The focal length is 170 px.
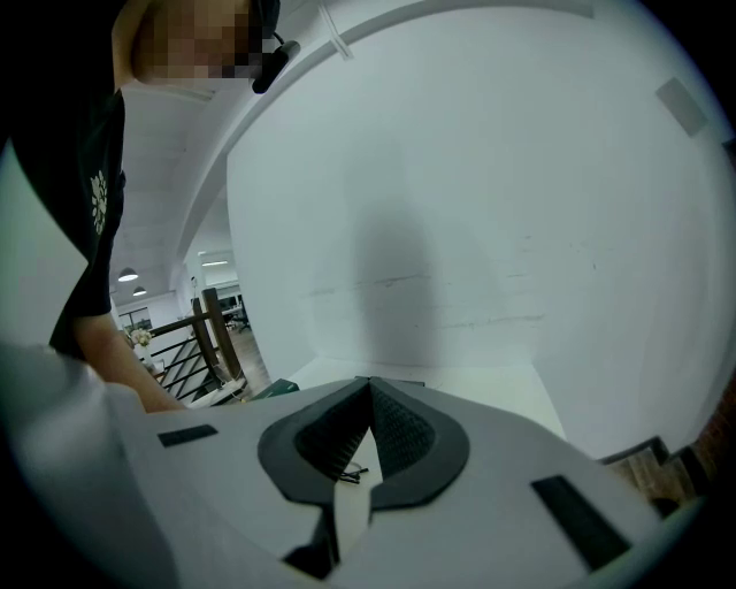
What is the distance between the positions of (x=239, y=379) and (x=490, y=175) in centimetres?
281.2

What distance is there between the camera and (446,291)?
44.3 cm

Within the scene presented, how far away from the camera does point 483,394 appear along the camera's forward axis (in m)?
0.34

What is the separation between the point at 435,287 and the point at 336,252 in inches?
13.39

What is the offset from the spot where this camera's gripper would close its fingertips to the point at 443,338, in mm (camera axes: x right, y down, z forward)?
(218, 84, 365)

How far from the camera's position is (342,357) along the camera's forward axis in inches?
26.56

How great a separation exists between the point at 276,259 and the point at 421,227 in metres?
0.64

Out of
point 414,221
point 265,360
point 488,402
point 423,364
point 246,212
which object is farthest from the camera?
point 265,360

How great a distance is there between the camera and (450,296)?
1.446 feet

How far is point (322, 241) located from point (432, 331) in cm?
47.6

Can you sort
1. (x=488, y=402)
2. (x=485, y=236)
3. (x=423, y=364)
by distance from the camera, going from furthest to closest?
(x=423, y=364) > (x=485, y=236) > (x=488, y=402)

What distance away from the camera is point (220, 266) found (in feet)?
12.09

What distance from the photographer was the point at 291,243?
2.194 ft

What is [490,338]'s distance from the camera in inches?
16.01

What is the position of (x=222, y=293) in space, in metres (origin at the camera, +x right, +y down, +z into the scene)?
(-4.149, 0.069, 4.001)

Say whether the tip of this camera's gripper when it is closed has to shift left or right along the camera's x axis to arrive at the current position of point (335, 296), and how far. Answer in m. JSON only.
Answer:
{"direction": "left", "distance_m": 0.121}

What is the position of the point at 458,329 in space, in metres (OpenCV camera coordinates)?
(0.243, 0.106, 0.446)

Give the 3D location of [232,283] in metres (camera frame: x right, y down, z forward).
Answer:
(-3.682, -0.212, 3.930)

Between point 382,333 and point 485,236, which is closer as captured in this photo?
point 485,236

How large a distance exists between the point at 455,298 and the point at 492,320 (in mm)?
115

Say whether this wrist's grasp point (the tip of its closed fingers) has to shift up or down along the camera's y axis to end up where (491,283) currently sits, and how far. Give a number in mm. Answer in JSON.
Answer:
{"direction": "up", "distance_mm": 73}

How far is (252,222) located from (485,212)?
1.02m

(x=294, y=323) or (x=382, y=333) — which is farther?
(x=294, y=323)

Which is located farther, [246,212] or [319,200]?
[246,212]

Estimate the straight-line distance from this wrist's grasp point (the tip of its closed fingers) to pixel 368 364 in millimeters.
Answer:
551

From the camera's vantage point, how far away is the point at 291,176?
1.978 ft

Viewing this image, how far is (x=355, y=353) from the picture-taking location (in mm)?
634
